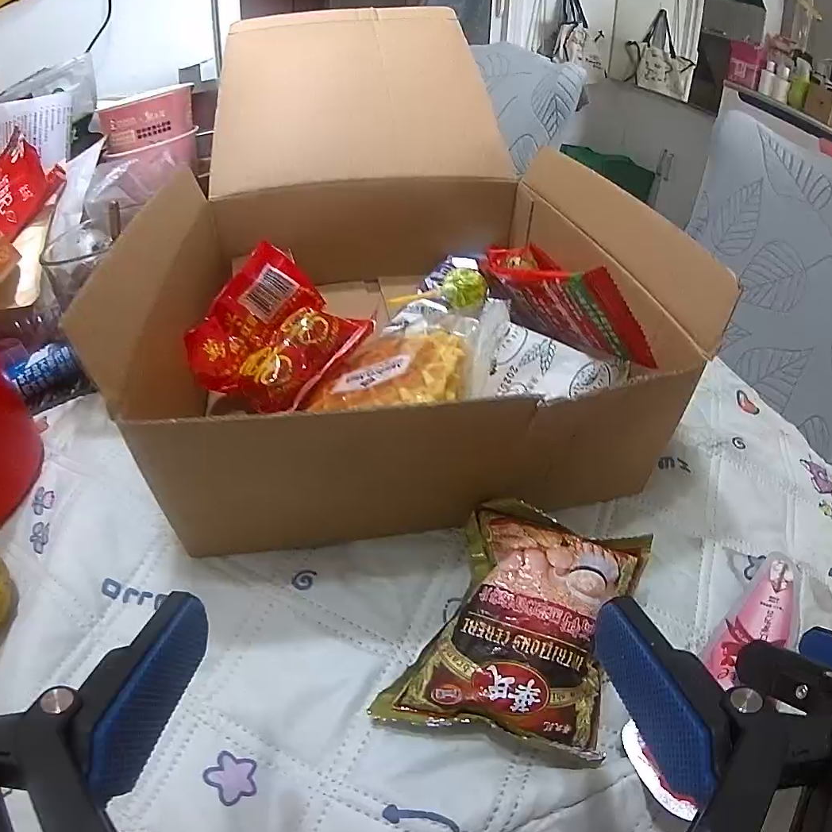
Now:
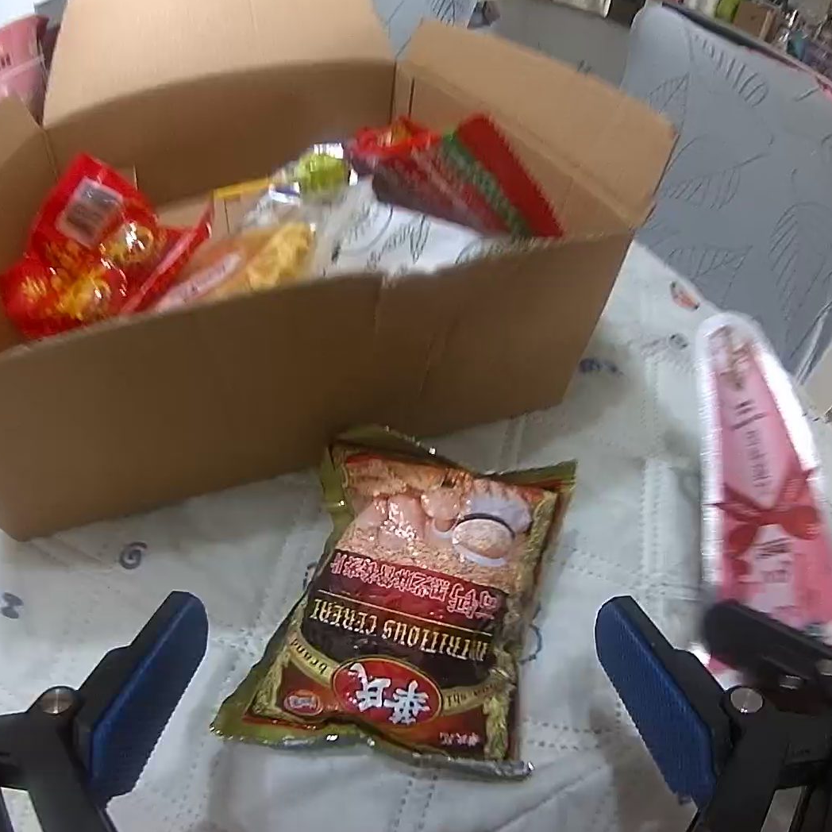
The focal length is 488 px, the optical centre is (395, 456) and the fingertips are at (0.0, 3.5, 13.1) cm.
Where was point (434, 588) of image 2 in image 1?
[552, 614]
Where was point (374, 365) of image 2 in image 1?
[521, 457]
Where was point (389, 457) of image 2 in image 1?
[523, 522]
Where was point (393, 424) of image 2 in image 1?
[526, 499]
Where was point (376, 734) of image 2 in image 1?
[495, 722]
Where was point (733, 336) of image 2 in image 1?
[785, 438]
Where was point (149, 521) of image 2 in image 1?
[317, 554]
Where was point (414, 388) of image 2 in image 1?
[540, 475]
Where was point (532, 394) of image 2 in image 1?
[623, 481]
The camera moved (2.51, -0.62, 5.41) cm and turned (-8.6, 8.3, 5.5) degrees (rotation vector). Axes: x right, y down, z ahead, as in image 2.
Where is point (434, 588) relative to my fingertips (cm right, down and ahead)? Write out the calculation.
Same point in image 1: (552, 614)
Lens distortion: too large to triangulate
Depth by eye: about 11.5 cm
Right of the camera = (x - centre x) * depth / focal length = (434 - 395) * 11.5 / 488 = 0.9 cm
Down from the camera = (y - centre y) * depth / focal length = (588 - 456) * 11.5 / 488 = 3.1 cm
From the fingertips = (right, down, depth) - fingertips = (0.9, 3.1, 11.5) - (0.0, 3.5, 13.1) = (0.9, -0.4, -1.6) cm
If I closed now, would that point be between the fingertips? yes
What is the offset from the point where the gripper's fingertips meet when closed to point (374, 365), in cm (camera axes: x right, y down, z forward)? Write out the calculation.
Same point in image 1: (521, 457)
Lens distortion: small
With the camera's turn undone = (521, 457) rotated by (8.6, -8.3, -5.5) degrees = (445, 376)
Disparity in x = 445 - 374 = 71 px
Pixels from centre = 445 - 395 = 50 px
Depth = (focal length * move right - pixels from centre * move ahead) / disparity = (488 * 2.51 - 50 * 5.41) / 71 = (1224.88 - 270.5) / 71 = 954.38 / 71 = 13.4 cm
Right of the camera = (x - centre x) * depth / focal length = (374 - 395) * 13.4 / 488 = -0.6 cm
Down from the camera = (y - centre y) * depth / focal length = (365 - 456) * 13.4 / 488 = -2.5 cm
From the fingertips = (right, down, depth) - fingertips = (-0.6, -2.5, 13.4) - (0.0, 3.5, 13.1) = (-0.6, -6.0, 0.3) cm
If I closed now, would that point be between the fingertips? no
